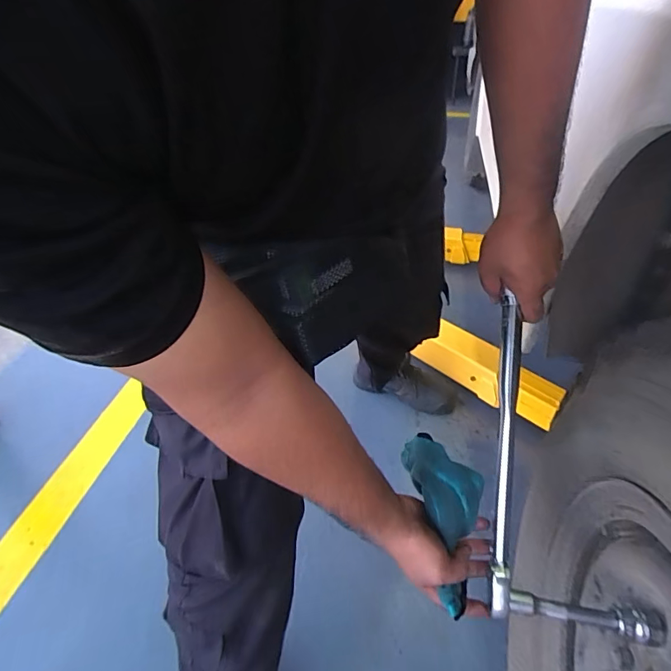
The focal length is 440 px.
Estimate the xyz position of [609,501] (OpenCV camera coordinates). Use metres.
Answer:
(0.310, 0.188, 0.503)

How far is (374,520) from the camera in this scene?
1.422 ft

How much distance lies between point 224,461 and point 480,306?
1.25 m

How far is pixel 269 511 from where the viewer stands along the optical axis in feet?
1.43

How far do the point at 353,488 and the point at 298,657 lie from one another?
1.650 ft

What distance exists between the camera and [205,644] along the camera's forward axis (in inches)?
20.70

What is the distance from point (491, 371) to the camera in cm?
112.5

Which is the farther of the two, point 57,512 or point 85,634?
point 57,512

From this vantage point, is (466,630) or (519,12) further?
(466,630)

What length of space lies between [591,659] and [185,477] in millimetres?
538

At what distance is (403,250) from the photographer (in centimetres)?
47.7

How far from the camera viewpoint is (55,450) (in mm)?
1272

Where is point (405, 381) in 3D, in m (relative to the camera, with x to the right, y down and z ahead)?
(0.185, 0.120, 1.168)

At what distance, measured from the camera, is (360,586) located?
0.81m

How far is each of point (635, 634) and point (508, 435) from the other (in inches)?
8.87

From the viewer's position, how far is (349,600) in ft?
2.62

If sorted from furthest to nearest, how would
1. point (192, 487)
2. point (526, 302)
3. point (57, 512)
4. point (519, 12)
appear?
point (57, 512)
point (526, 302)
point (192, 487)
point (519, 12)

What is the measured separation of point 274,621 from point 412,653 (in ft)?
1.21

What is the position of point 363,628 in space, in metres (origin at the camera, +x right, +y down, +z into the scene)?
(0.050, 0.515, 0.781)

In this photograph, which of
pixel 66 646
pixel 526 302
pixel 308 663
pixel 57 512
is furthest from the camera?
pixel 57 512

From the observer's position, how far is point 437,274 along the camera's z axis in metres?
0.66

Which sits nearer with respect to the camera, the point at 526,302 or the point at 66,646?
the point at 526,302

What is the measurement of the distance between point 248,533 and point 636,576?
41.0cm
